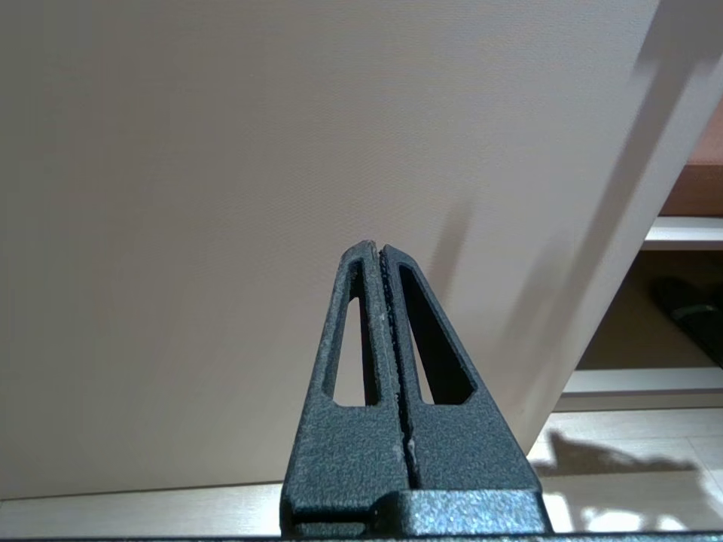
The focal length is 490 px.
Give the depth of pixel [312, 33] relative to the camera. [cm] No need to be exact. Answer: Approximately 39 cm.
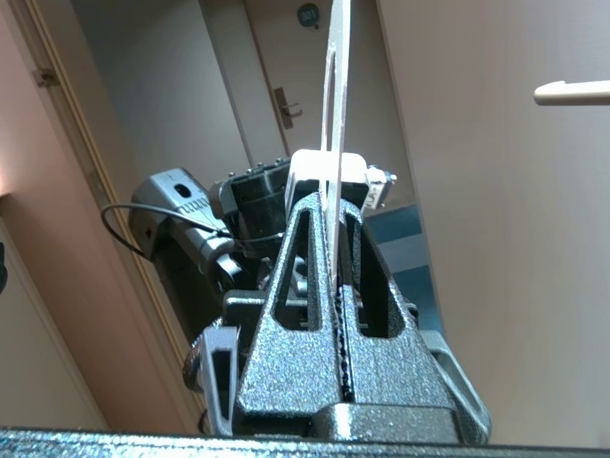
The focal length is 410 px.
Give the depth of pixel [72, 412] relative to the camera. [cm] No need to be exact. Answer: Approximately 137 cm.
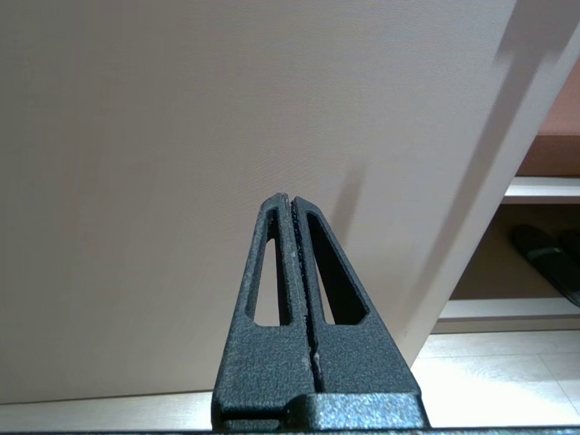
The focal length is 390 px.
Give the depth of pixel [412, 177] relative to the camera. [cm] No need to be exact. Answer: Approximately 54 cm.
